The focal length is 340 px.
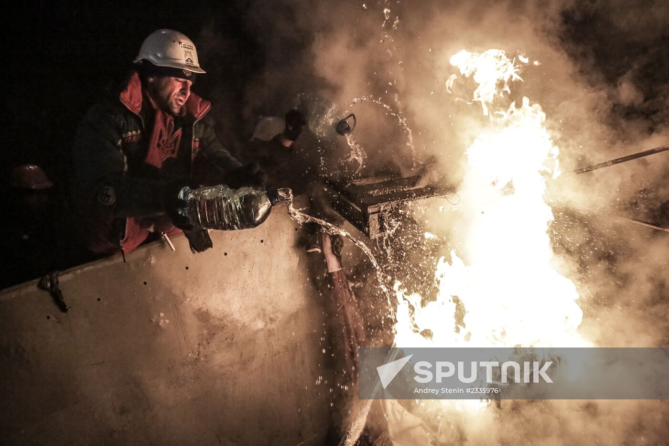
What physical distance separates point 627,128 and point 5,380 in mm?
7231

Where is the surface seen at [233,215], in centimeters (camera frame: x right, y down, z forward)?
(-69, -5, 234)

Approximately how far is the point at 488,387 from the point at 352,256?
253cm

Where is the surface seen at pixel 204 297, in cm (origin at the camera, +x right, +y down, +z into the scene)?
(-120, 68, 316)

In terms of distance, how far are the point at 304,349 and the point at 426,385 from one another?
5.84ft

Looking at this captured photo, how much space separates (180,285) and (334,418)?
252 centimetres

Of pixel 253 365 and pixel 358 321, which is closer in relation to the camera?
pixel 253 365

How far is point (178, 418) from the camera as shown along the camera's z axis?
123 inches

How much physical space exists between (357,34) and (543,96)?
2.71 metres

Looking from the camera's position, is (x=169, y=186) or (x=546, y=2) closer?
(x=169, y=186)

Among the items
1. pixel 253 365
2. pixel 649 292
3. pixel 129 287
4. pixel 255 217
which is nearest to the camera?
pixel 255 217

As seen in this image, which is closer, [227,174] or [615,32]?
[227,174]

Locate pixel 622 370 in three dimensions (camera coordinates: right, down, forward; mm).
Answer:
(4016, 2056, 4770)

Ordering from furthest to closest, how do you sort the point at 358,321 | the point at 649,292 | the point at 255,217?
the point at 649,292, the point at 358,321, the point at 255,217

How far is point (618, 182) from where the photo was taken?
4.90 metres

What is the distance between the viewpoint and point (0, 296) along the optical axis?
2.29 m

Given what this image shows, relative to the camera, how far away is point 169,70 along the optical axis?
9.50 ft

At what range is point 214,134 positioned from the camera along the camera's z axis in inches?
144

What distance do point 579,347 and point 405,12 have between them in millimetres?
5184

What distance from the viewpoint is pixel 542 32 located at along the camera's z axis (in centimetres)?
457

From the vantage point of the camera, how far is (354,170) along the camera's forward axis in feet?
15.4

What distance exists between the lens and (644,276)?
16.4ft

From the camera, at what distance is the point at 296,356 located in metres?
3.80
